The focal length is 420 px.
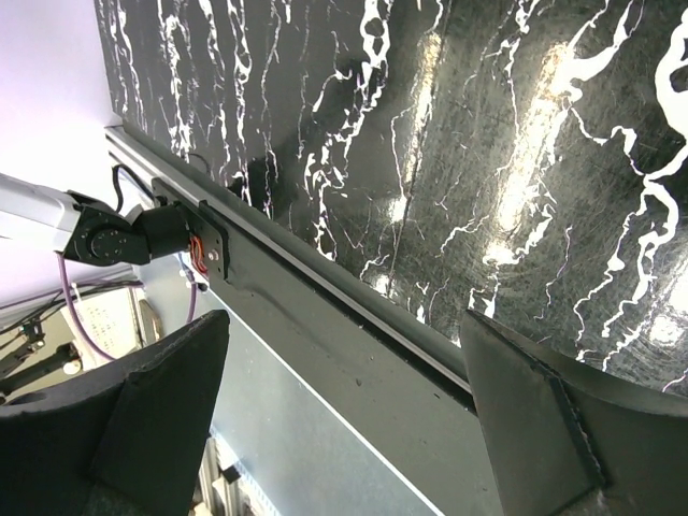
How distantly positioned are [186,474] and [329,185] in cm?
25.8

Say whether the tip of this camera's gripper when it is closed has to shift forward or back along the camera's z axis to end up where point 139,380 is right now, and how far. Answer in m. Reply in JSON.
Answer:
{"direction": "back", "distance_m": 0.063}

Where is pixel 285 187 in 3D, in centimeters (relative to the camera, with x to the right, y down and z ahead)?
(-5.7, -6.8, 38.3)

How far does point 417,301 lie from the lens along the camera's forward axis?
306 mm

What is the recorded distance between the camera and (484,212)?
9.67 inches

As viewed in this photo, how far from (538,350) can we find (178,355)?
0.289ft

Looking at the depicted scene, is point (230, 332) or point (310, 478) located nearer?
point (310, 478)

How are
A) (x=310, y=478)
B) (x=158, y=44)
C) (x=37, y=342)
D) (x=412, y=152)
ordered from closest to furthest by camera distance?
(x=412, y=152) → (x=158, y=44) → (x=310, y=478) → (x=37, y=342)

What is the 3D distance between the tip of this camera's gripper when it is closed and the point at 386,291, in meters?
0.181

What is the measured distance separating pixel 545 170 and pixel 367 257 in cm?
15.3

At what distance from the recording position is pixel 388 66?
0.262m

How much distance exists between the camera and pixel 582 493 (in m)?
0.073

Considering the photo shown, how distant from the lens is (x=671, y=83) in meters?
0.167

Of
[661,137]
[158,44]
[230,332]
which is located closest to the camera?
[661,137]

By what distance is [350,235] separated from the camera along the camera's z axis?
0.338m

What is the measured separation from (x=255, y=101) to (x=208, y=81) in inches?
3.40

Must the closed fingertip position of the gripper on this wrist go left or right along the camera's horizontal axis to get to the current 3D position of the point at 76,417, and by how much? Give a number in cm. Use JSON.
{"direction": "left", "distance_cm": 4.1}

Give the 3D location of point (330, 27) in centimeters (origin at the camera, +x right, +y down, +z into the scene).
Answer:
(-1.2, -16.2, 28.7)

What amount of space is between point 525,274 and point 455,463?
17.4cm

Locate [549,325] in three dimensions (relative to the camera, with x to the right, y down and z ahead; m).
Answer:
(0.114, 0.035, 0.237)

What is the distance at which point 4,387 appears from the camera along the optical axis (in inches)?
48.11

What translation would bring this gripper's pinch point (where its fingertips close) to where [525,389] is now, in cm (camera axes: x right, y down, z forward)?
(4.2, 1.0, -5.4)

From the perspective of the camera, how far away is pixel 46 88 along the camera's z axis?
63.6 centimetres

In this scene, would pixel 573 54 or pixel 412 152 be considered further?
pixel 412 152

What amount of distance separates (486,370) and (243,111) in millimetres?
353

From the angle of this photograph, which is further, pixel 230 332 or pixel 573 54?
pixel 230 332

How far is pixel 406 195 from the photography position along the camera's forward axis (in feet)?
0.932
